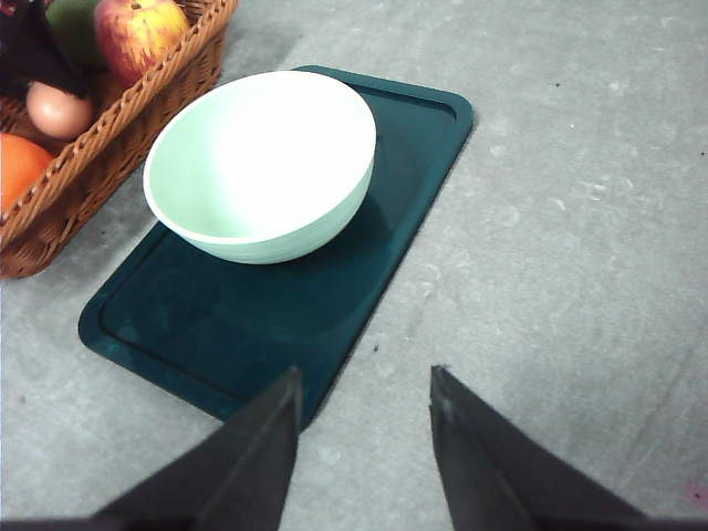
<question>Suppose the image is mirrored across its vertical midline. Is the egg at (60, 115) then right or left of centre?
A: left B: right</question>
<answer>B</answer>
<question>Where should a robot be, right or left of the tray at (210, 326), to pull it away from the side edge of the picture it's nearest?
A: right B: left</question>
<answer>A</answer>
<question>Going by the picture, should the egg at (60, 115) be shifted right or left to make it less off-centre?
A: right B: left</question>
<answer>A</answer>
